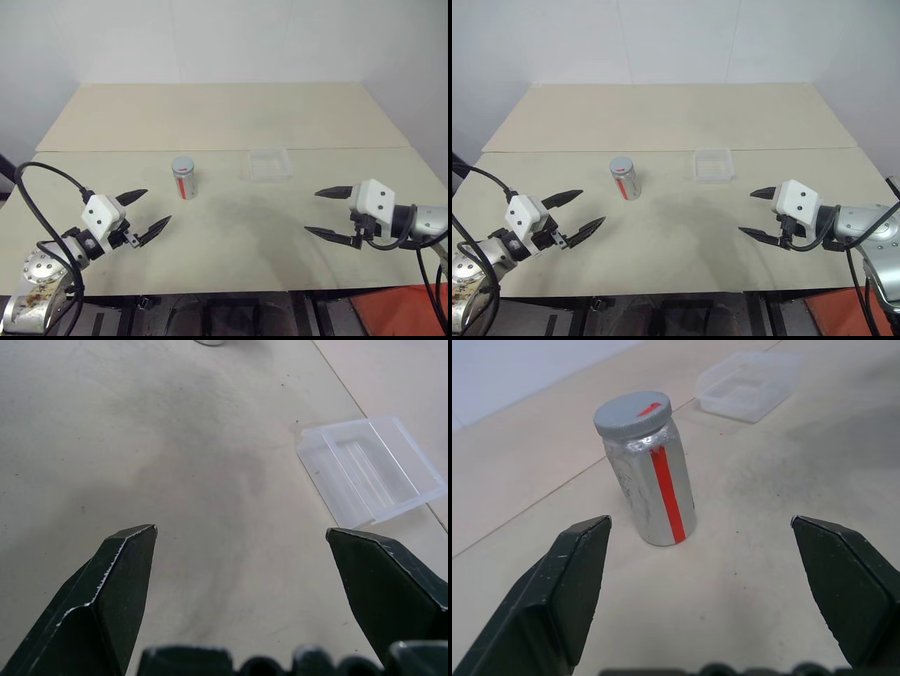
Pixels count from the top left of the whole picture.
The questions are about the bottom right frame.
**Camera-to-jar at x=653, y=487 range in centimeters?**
18

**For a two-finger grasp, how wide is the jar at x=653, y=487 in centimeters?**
5

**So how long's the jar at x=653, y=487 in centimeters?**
12

